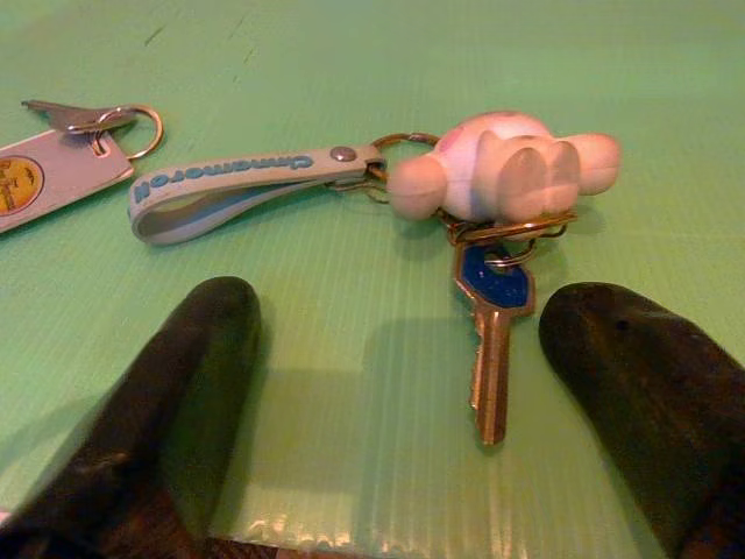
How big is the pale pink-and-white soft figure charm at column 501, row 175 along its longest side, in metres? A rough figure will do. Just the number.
0.05
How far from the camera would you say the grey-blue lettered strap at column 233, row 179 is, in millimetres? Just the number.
116
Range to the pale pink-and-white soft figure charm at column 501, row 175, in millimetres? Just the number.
95
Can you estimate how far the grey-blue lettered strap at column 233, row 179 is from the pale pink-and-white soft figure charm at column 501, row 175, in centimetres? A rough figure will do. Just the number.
6
